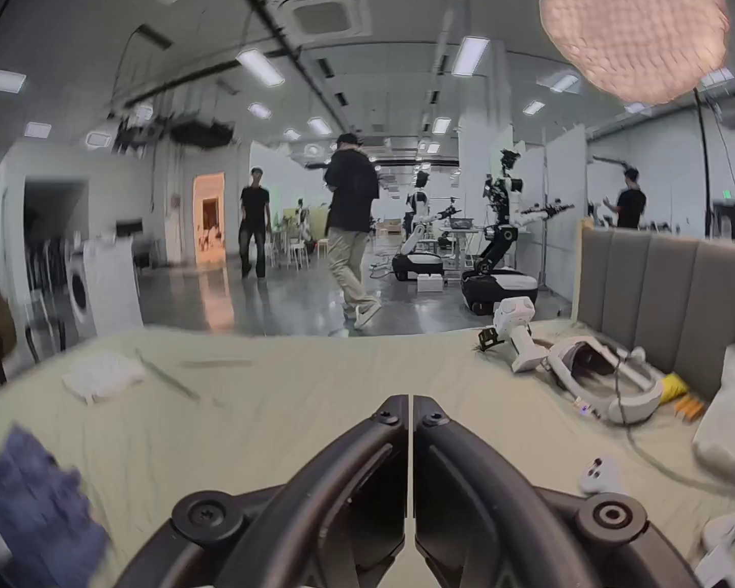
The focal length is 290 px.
I need to know: is point (592, 389) nearer the camera than point (603, 294) is?
Yes.
Tell me how much more distant point (162, 289) is than point (359, 32).
158.6 centimetres.
From this vantage point, how far off is point (162, 308)?
320.1 centimetres.
